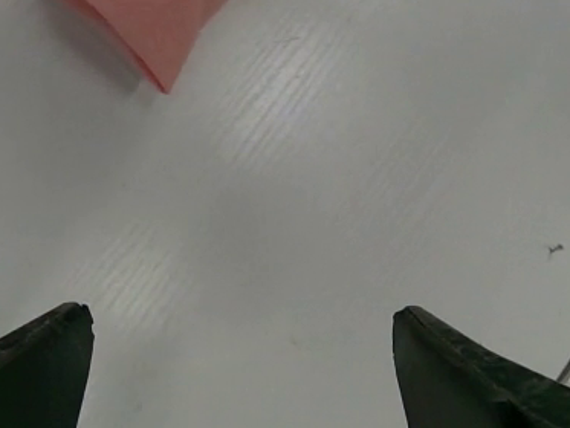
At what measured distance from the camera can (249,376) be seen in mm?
289

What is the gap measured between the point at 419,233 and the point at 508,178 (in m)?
0.067

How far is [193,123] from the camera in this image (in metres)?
0.256

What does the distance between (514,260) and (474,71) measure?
4.54 inches

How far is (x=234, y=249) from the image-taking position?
0.274m

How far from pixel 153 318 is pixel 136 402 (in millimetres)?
40

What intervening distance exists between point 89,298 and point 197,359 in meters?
0.060

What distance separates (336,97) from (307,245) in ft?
0.235

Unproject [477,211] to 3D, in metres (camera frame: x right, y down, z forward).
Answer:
(0.108, -0.001, 0.338)

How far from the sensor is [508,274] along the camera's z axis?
357 mm

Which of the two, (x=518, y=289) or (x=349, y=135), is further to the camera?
(x=518, y=289)

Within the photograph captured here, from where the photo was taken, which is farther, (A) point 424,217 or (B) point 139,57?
(A) point 424,217

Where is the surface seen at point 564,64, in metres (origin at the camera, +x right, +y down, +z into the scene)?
(0.159, -0.085, 0.350)

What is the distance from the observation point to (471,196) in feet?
1.096

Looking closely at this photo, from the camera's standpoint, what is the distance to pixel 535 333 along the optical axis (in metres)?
0.378

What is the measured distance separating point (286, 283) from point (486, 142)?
0.454ft

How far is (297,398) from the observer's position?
30.3cm

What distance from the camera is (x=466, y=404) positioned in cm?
9.8

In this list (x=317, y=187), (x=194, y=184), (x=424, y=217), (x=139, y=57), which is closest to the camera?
(x=139, y=57)

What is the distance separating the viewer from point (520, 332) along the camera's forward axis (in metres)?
0.371

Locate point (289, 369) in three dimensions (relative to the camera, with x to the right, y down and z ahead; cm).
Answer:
(0.2, 7.8, 29.9)

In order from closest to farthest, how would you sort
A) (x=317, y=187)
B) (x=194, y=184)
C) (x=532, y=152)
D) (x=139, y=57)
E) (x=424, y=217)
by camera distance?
(x=139, y=57) → (x=194, y=184) → (x=317, y=187) → (x=424, y=217) → (x=532, y=152)
